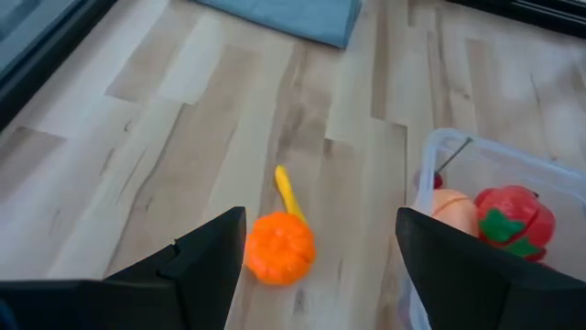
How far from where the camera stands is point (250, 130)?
29.2 centimetres

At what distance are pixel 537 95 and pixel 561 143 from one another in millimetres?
76

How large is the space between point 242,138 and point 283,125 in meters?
0.045

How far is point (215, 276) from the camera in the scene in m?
0.076

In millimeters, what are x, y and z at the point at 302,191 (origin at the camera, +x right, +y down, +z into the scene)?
(6, 21, 270)

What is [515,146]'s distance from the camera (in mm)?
342

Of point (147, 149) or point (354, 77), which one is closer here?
point (147, 149)

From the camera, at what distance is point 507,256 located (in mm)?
69

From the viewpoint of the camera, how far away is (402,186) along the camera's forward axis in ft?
0.949

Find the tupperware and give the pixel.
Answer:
(475, 198)

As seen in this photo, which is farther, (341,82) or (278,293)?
(341,82)

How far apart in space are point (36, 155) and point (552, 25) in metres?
0.706

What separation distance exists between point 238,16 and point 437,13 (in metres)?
0.301

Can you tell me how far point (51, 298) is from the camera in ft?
0.113

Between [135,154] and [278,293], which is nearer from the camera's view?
[278,293]

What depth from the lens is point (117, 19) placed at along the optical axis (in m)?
0.333

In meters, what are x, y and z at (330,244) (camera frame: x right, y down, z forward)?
(0.029, 0.064, 0.251)

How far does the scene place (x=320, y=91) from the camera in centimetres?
33.3
